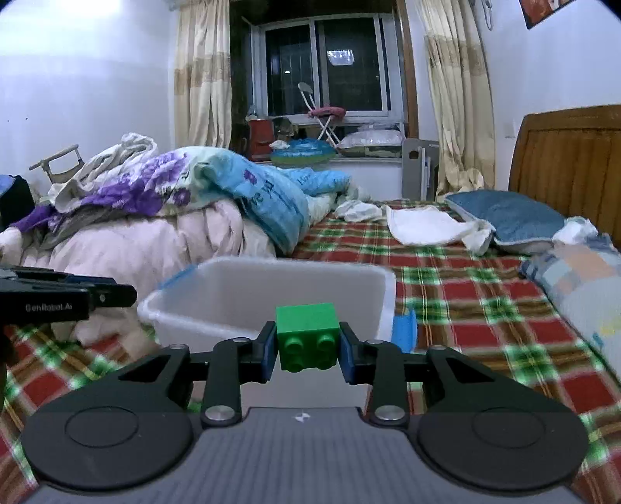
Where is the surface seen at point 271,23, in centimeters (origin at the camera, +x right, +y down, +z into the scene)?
(-36.0, -241.9, 222.6)

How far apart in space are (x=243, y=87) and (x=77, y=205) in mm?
2417

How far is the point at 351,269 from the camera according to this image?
367 mm

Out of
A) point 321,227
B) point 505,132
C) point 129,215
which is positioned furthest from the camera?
point 505,132

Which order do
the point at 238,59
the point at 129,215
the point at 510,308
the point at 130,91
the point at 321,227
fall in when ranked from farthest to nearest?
1. the point at 238,59
2. the point at 130,91
3. the point at 321,227
4. the point at 129,215
5. the point at 510,308

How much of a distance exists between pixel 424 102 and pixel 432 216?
1.21m

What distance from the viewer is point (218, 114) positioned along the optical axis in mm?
1928

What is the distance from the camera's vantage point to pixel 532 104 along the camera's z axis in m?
1.02

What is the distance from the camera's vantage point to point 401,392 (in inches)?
2.50

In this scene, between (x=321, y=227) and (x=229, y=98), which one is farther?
(x=229, y=98)

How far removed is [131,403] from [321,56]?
9.885 feet

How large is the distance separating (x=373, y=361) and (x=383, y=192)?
2.12m

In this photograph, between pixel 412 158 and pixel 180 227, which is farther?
pixel 412 158

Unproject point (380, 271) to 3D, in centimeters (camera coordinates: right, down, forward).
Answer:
(9.2, 1.5, 35.2)

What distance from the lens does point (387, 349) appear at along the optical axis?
0.09m

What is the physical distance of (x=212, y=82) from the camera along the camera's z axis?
1847mm

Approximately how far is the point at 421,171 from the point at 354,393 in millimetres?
1970

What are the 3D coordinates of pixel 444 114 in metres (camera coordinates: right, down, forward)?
(0.904, -0.955, 1.579)

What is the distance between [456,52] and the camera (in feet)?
4.63

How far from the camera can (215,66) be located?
1.80m

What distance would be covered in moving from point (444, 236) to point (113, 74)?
7.524ft

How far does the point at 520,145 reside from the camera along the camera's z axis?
113.2 centimetres

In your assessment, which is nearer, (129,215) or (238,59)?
(129,215)
